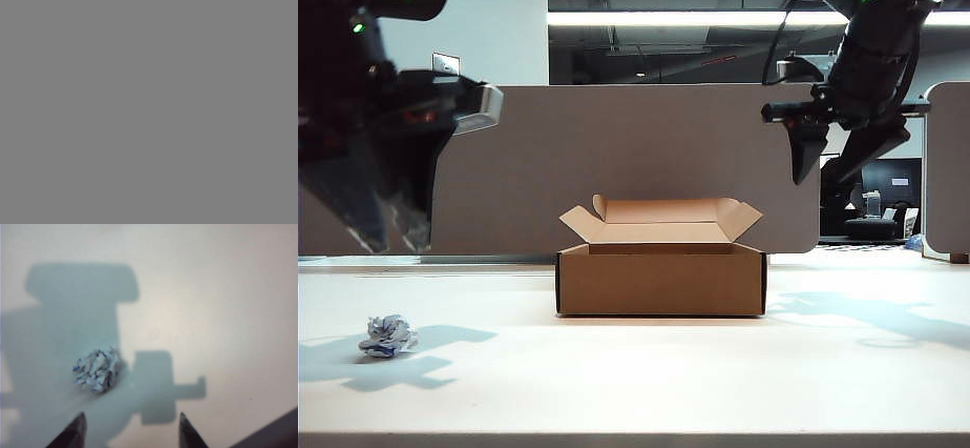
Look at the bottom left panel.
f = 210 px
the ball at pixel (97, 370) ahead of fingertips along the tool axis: 59 millimetres
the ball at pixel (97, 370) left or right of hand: left
